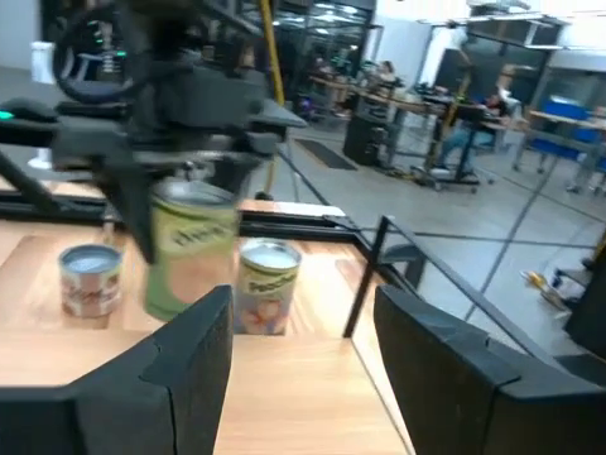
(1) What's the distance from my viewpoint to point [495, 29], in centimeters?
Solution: Somewhere near 438.5 cm.
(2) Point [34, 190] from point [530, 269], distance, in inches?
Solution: Approximately 120.9 in.
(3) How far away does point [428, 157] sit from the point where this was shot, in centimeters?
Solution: About 419.3 cm.
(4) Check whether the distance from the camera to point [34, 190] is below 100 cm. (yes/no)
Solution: yes
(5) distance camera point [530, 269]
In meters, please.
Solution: Close to 2.911 m.
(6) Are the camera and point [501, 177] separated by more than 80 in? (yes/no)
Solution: yes
